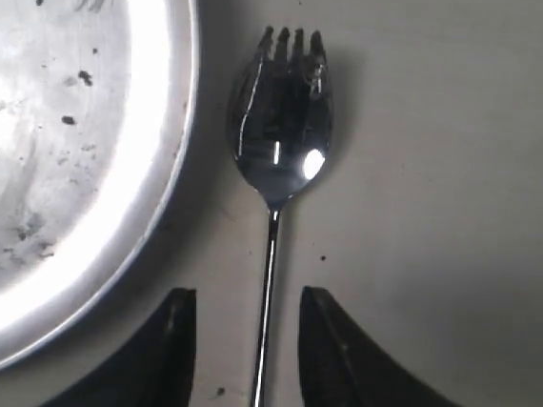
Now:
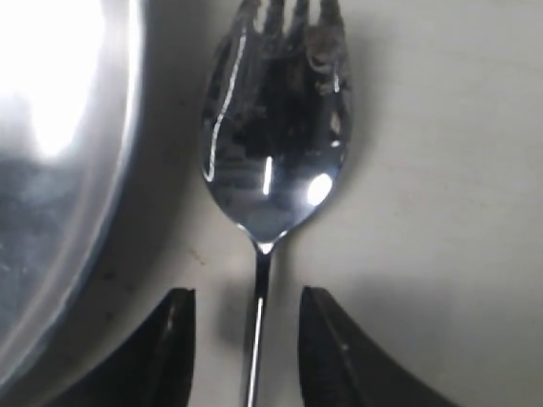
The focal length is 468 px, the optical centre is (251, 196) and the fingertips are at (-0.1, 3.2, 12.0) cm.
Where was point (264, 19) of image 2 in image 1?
[274, 52]
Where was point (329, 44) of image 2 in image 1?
[315, 66]
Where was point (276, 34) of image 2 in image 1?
[282, 61]
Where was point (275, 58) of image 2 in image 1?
[282, 76]
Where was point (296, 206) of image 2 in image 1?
[297, 176]
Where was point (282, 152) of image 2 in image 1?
[287, 138]
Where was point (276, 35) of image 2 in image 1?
[282, 62]
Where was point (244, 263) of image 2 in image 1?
[261, 219]
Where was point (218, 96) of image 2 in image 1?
[243, 102]
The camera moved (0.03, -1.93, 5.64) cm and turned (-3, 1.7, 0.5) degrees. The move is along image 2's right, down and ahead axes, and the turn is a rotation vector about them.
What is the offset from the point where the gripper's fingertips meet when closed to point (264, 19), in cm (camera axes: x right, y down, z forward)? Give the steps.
Match in image 1: (274, 52)
Lens distortion: small
With the camera's turn undone = (274, 52) rotated by (3, -1.7, -0.5) degrees = (259, 25)
Shift in y = 25 - 19 = 6 px, too small to triangulate
Estimated depth ~ 10.5 cm
Right of the camera = (x - centre x) * depth / focal length = (264 - 251) * 10.5 / 468 = 0.3 cm
Down from the camera = (y - centre y) * depth / focal length = (19 - 196) * 10.5 / 468 = -4.0 cm
From the fingertips = (right, down, depth) - fingertips = (0.3, -4.0, 10.5) - (-0.1, 3.2, 12.0) = (0.4, -7.2, -1.5) cm
Would the fingertips close on that exact spot? no
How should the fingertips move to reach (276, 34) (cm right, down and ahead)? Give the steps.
Match in image 1: (282, 61)
Lens distortion: small
With the camera's turn undone = (282, 61) rotated by (3, -1.7, -0.5) degrees = (267, 34)
Shift in x = 267 - 276 = -9 px, too small to triangulate
Estimated depth ~ 10.5 cm
Right of the camera = (x - centre x) * depth / focal length = (276 - 251) * 10.5 / 468 = 0.6 cm
Down from the camera = (y - centre y) * depth / focal length = (34 - 196) * 10.5 / 468 = -3.6 cm
From the fingertips = (right, down, depth) - fingertips = (0.6, -3.6, 10.5) - (-0.1, 3.2, 12.0) = (0.7, -6.8, -1.5) cm
Would the fingertips close on that exact spot? no
